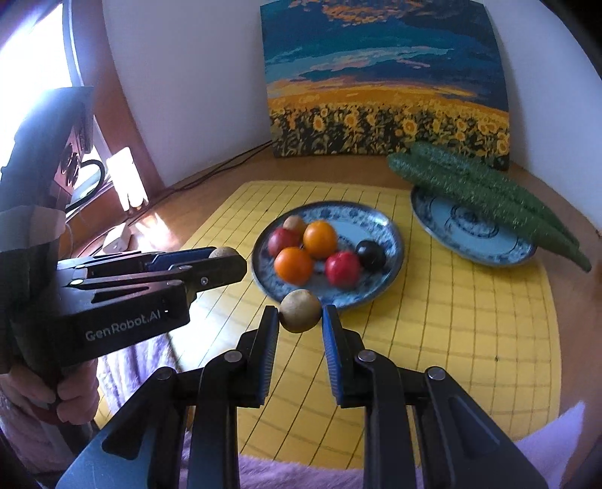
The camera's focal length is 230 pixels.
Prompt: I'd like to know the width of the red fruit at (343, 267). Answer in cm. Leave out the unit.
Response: 2.8

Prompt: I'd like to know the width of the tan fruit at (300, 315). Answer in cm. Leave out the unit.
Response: 2.3

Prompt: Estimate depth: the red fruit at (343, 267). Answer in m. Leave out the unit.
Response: 0.180

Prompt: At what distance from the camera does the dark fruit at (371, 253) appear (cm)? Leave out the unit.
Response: 18.9

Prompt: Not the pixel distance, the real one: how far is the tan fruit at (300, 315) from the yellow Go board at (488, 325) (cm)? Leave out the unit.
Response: 16.3

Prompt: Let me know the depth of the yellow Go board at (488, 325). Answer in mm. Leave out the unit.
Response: 141

